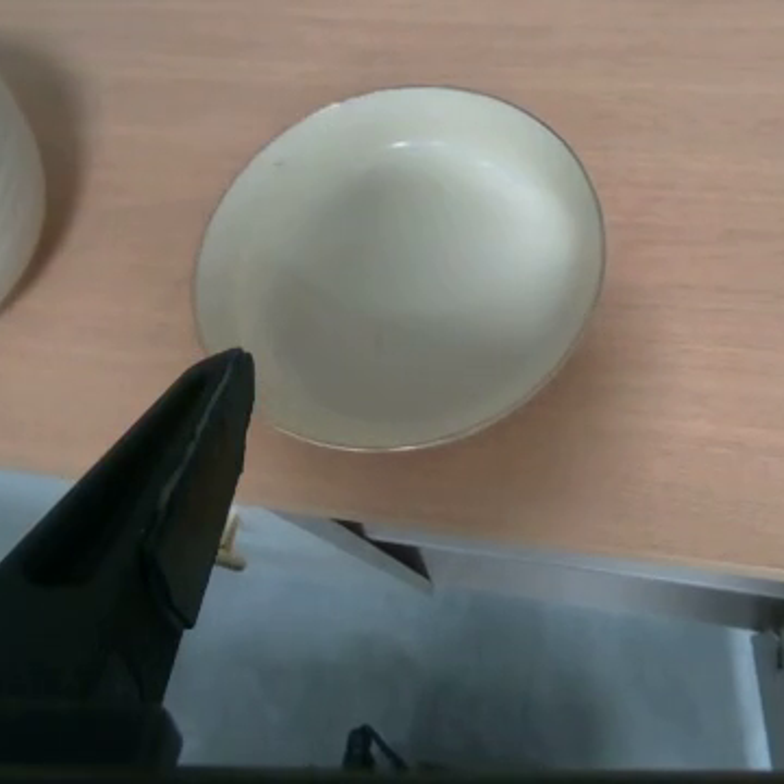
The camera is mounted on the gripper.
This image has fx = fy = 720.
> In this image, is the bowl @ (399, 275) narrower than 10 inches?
yes
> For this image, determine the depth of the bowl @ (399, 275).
10.4 inches
